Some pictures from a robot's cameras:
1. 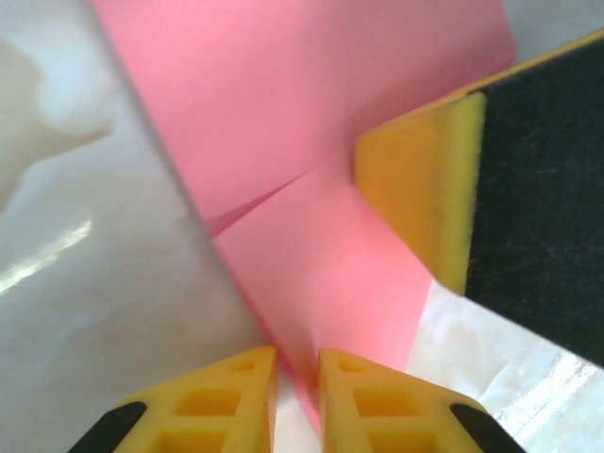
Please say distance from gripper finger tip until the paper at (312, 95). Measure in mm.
I'd put it at 67 mm.
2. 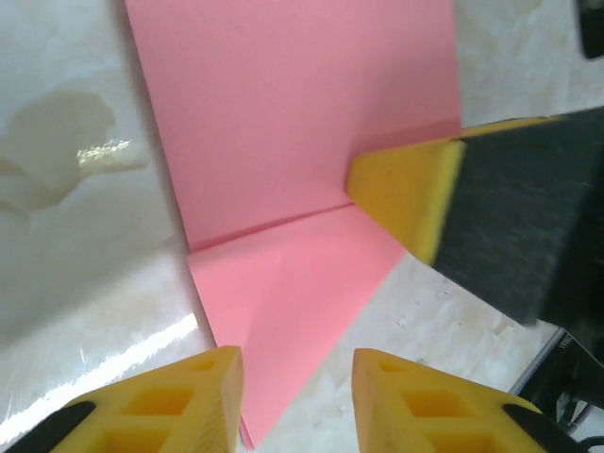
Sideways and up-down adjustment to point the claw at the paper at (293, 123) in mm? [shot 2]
That's 2 mm left and 46 mm up.
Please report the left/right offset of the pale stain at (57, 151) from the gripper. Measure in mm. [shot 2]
66 mm left, roughly.
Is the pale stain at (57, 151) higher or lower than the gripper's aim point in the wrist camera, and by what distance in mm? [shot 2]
I'd say 47 mm up.
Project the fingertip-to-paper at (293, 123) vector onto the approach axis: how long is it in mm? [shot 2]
75 mm from the fingertips.
